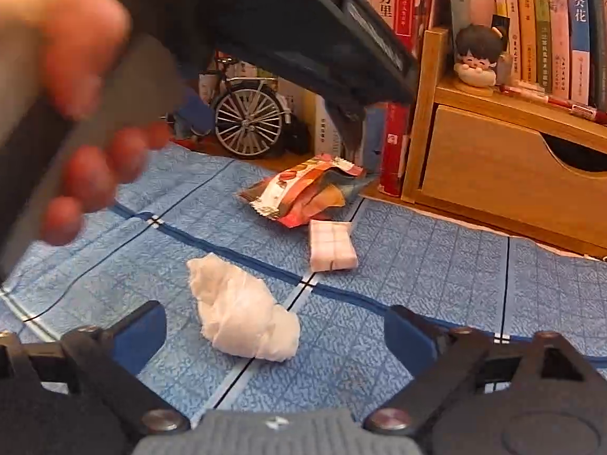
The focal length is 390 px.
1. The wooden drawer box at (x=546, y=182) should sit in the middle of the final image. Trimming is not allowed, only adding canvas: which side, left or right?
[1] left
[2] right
2
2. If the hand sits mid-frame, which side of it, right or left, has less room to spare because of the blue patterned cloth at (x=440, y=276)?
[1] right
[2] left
1
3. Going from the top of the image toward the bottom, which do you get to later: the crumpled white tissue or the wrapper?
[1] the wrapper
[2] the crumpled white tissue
2
